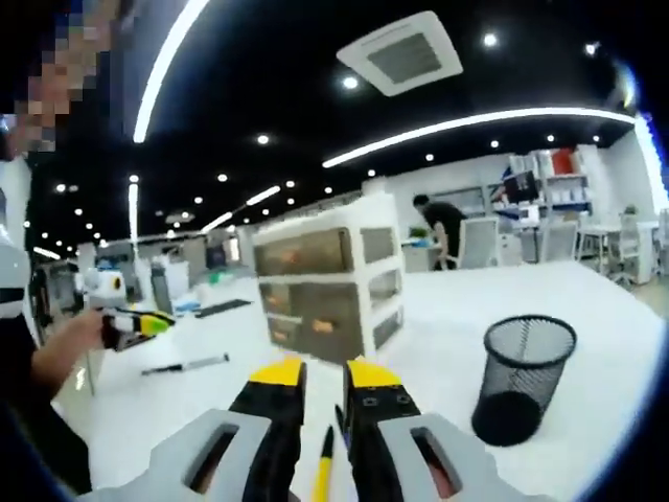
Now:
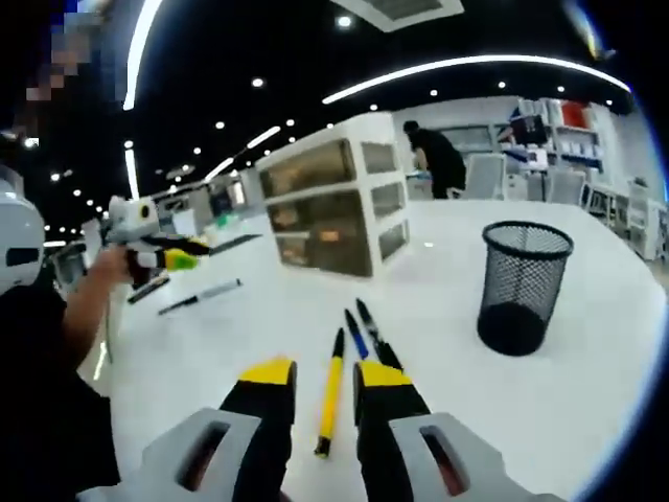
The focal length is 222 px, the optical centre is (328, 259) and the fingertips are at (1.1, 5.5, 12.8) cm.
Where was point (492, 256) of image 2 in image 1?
[493, 365]
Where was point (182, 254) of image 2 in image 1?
[159, 321]
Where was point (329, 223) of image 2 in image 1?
[324, 312]
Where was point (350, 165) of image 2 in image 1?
[348, 256]
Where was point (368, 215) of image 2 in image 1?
[364, 309]
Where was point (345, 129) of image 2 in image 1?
[345, 215]
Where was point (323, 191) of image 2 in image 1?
[319, 280]
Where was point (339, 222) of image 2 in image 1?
[333, 312]
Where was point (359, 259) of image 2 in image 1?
[352, 351]
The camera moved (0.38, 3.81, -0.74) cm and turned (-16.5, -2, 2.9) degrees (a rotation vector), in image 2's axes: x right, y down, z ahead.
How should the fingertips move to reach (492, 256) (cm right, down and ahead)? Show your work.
Match in image 1: (493, 365)
Lens distortion: too large to triangulate
Depth by eye ~ 13.9 cm
Right of the camera ~ 12.9 cm
Down from the camera ~ -0.2 cm
From the fingertips = (right, down, depth) - fingertips = (12.9, -0.2, 13.9) - (1.1, 5.5, 12.8) = (11.8, -5.7, 1.1) cm
Would closing now pinch that exact spot? no
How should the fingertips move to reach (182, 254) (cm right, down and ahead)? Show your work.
Match in image 1: (159, 321)
Lens distortion: too large to triangulate
Depth by eye ~ 24.8 cm
Right of the camera ~ -19.2 cm
Down from the camera ~ -0.6 cm
From the fingertips = (right, down, depth) - fingertips = (-19.2, -0.6, 24.8) - (1.1, 5.5, 12.8) = (-20.3, -6.1, 12.0) cm
Would closing now pinch that exact spot? no
